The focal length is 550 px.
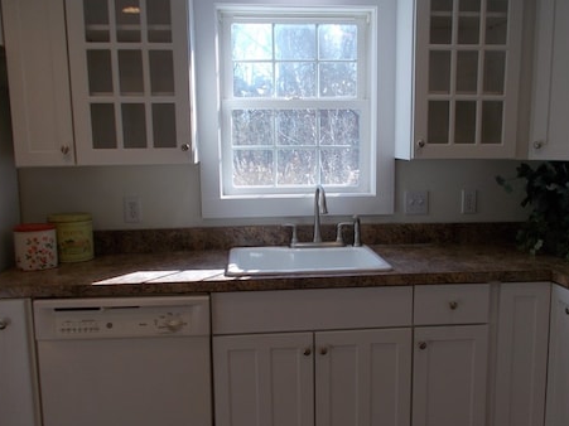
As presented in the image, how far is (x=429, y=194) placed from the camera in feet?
8.37

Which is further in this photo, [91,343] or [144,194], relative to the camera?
[144,194]

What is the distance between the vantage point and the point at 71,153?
220cm

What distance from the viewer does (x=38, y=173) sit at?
2.45m

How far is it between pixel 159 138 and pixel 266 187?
569 mm

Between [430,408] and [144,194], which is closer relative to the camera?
[430,408]

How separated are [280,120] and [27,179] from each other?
1.12 meters

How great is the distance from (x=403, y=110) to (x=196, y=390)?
1.41 m

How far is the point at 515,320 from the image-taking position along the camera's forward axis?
2015 mm

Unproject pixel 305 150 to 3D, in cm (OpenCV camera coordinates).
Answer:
(10, -29, 259)

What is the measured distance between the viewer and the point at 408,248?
244cm

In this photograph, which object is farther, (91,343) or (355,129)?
(355,129)

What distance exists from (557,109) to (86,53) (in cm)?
186

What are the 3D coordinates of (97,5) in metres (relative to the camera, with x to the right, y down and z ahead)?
(-0.70, -0.78, 2.17)

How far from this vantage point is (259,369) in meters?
2.00

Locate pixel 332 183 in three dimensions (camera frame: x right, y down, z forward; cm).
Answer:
(23, -14, 261)

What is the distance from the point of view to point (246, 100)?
252 centimetres

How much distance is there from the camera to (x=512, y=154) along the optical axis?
2257 millimetres

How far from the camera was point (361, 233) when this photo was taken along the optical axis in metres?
2.52

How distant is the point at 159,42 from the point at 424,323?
147cm

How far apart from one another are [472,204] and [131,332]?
161cm
